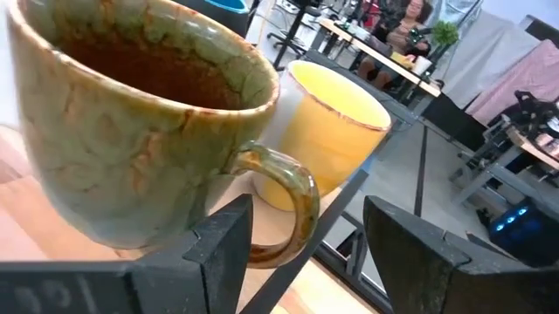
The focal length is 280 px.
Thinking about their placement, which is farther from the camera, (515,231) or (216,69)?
(515,231)

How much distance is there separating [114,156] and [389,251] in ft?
0.301

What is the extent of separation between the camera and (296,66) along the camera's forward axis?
0.698 feet

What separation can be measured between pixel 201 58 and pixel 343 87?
0.440 ft

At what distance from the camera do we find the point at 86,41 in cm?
12.8

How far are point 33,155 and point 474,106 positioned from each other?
14.437ft

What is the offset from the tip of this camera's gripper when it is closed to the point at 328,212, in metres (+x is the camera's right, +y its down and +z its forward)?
(0.024, 0.022, 0.109)

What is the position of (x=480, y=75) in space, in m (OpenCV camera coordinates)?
(2.504, -1.083, 3.579)

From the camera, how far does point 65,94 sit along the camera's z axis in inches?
3.20

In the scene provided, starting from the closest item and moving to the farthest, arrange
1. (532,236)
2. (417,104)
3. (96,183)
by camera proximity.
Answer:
(96,183) → (532,236) → (417,104)

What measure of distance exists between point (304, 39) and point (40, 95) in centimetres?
377.1

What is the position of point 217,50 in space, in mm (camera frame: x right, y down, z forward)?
(-37, -60, 154)

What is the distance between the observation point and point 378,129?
19.4cm

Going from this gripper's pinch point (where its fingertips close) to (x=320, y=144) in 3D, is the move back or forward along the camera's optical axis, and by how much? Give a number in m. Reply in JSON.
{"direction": "forward", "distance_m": 0.083}

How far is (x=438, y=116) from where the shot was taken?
436.9cm

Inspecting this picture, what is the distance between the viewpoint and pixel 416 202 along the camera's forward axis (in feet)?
8.439

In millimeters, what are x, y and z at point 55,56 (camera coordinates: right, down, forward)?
(-63, -28, 77)

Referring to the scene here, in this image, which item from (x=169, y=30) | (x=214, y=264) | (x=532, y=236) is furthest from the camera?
(x=532, y=236)

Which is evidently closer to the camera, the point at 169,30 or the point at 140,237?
the point at 140,237

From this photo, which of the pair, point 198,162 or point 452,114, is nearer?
point 198,162

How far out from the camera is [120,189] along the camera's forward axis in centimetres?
10.1

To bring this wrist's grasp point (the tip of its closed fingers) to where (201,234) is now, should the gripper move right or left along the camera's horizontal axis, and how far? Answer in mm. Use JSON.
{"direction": "left", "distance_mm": 32}

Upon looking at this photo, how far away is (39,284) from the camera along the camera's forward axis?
34mm

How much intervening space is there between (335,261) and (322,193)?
24.9cm

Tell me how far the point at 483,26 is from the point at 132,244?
451.9 centimetres

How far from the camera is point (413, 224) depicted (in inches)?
3.03

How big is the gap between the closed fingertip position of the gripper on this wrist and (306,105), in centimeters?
8.9
